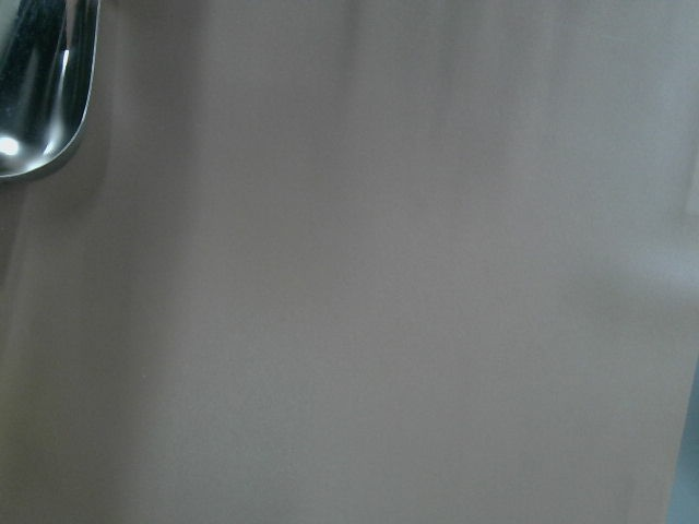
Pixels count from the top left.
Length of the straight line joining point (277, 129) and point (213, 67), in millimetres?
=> Approx. 58 millimetres.
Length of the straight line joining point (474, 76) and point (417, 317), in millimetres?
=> Approx. 176 millimetres.
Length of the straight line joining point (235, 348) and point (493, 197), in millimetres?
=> Approx. 214 millimetres.
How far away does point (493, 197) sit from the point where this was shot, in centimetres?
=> Approx. 36.7 centimetres.
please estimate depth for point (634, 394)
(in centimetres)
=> Approx. 39.2 centimetres.
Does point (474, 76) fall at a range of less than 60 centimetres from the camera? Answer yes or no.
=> Yes.
